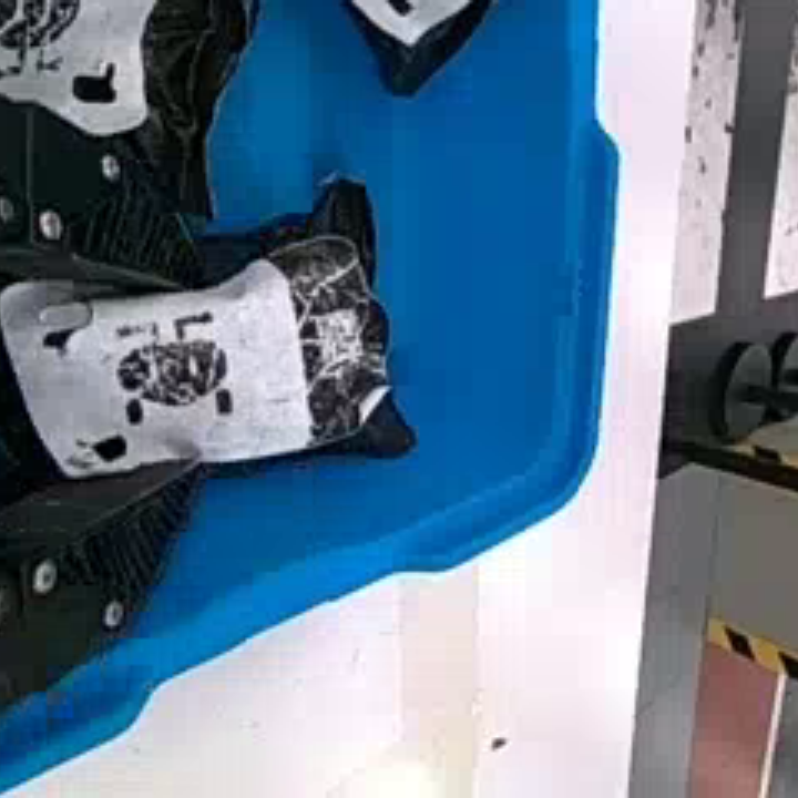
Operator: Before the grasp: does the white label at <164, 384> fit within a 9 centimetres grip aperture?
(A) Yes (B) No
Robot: (A)
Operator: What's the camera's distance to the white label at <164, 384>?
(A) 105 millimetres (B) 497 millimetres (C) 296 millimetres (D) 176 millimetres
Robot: (D)
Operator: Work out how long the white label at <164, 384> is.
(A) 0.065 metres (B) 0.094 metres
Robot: (A)
